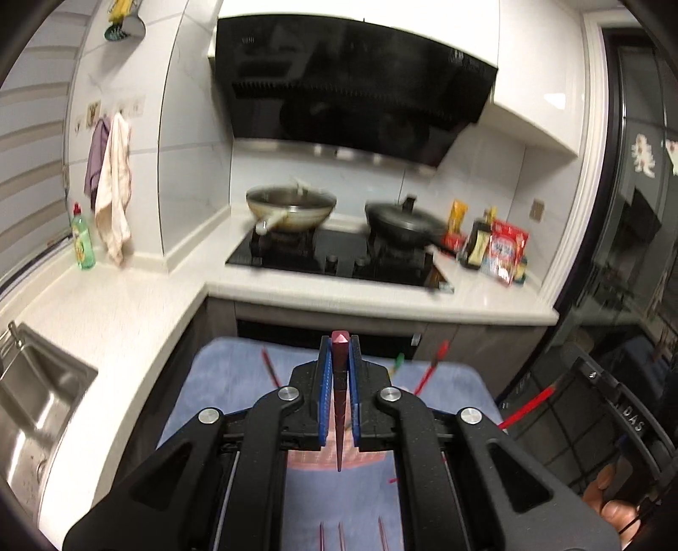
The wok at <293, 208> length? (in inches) About 11.6 inches
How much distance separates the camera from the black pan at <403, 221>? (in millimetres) About 821 millimetres
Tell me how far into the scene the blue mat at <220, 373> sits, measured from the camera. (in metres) About 0.478 metres
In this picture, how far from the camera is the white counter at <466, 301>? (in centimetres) About 79.7 centimetres
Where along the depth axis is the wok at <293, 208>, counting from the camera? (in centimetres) About 77.7 centimetres
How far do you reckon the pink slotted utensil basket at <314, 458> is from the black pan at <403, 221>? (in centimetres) About 71.6 centimetres
